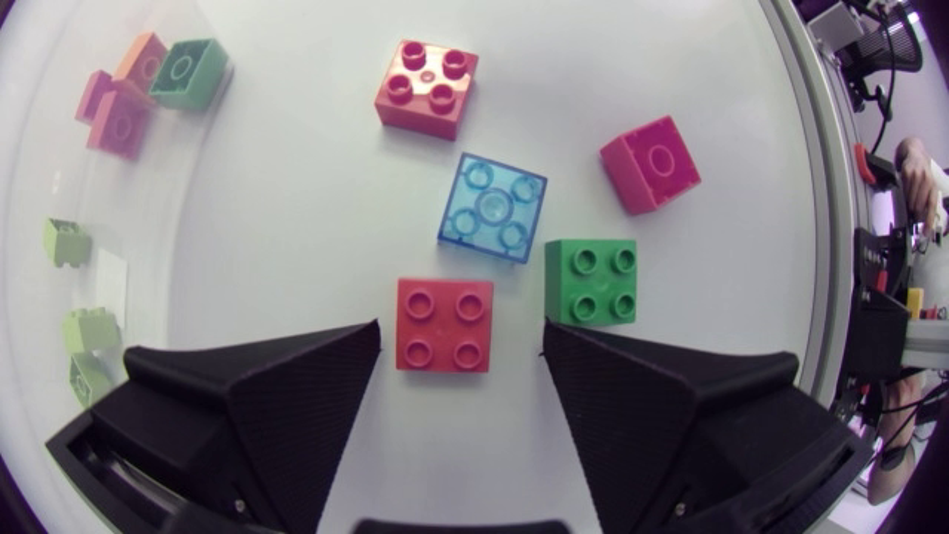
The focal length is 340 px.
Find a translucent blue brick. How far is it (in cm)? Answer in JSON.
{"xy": [496, 200], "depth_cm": 11.2}
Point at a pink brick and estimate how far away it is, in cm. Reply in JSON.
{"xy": [647, 160], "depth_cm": 11.5}
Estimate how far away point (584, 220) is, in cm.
13.2
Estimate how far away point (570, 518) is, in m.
0.122
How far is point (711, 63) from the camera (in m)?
0.144
